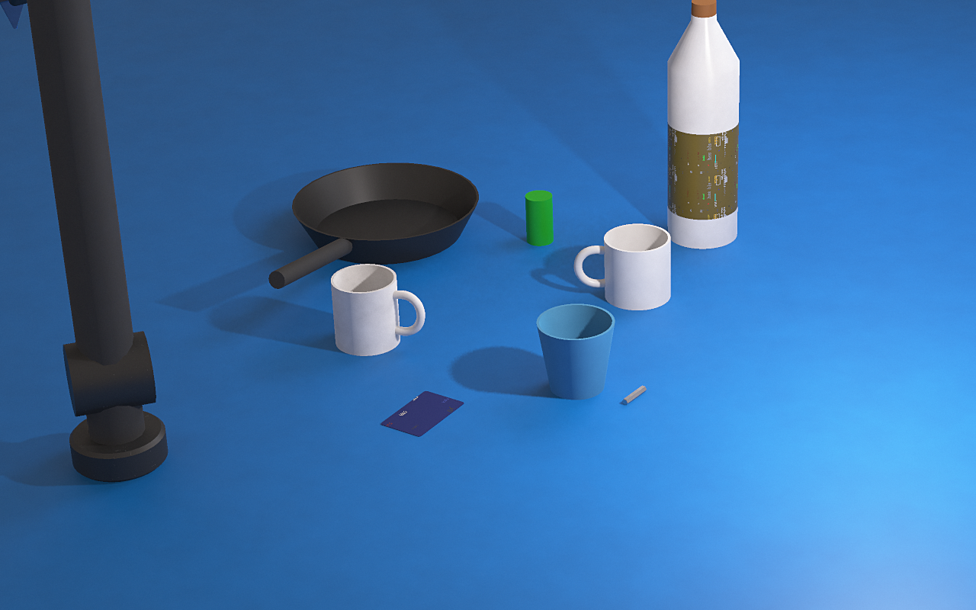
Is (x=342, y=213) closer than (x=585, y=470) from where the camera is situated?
No

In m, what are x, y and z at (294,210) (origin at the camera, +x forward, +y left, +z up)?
(2.817, 0.246, 0.120)

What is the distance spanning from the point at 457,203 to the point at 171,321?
1.437 feet

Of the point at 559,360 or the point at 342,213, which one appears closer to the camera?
the point at 559,360

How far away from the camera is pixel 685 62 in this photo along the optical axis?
267.8cm

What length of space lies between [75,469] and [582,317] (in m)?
0.58

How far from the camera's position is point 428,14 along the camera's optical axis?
11.764ft

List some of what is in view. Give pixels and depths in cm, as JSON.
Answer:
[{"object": "mug", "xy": [632, 267], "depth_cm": 260.9}, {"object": "cylinder", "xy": [539, 218], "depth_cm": 278.3}]

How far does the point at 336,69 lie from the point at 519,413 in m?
1.10

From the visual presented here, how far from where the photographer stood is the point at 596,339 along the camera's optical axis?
2.41 metres

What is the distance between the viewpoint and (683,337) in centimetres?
256.9

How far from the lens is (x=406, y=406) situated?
2448 millimetres

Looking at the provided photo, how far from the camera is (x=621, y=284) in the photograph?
103.34 inches

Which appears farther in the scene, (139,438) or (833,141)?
(833,141)

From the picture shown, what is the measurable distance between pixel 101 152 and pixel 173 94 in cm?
113.1

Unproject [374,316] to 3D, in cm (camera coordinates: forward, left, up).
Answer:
(253.7, 13.1, -1.3)

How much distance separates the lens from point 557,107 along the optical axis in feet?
10.53

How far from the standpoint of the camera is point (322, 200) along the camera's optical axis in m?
2.90
